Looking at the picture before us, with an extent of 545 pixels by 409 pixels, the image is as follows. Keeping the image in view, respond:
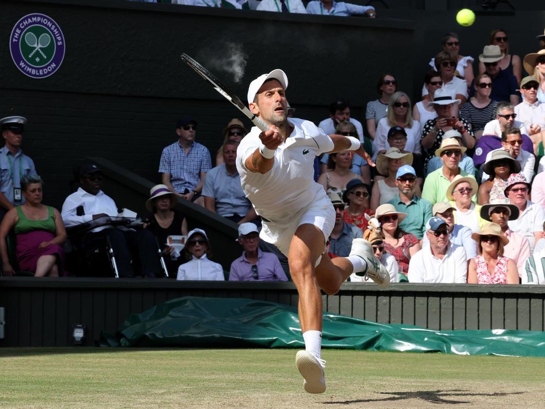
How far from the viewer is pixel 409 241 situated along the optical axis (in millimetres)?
11427

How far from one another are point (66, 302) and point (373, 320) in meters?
3.43

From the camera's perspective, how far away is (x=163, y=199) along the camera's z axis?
12.1 m

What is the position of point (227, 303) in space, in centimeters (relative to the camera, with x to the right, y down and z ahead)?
(-49, 108, 1056)

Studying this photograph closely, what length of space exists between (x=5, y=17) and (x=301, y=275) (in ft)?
30.2

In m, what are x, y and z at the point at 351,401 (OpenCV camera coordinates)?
(0.45, 1.11, 5.43)

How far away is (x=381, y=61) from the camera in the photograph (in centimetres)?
1572

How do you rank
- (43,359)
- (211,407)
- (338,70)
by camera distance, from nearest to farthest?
(211,407)
(43,359)
(338,70)

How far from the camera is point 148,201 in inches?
476

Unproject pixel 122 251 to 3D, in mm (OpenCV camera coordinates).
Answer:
(-1765, 549, 11285)

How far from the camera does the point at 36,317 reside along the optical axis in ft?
34.9

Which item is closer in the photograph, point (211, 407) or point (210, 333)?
point (211, 407)

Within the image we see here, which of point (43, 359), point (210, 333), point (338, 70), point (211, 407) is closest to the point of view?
point (211, 407)

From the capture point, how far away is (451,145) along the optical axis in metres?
12.5

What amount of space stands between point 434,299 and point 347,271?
3.94 m

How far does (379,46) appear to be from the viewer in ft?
51.6

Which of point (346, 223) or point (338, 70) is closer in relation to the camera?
point (346, 223)

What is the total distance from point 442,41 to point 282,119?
33.3 ft

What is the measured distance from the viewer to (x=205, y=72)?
18.8ft

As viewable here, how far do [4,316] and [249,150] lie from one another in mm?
5548

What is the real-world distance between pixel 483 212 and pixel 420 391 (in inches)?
233

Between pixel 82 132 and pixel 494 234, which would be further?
pixel 82 132

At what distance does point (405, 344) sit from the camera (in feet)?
32.3
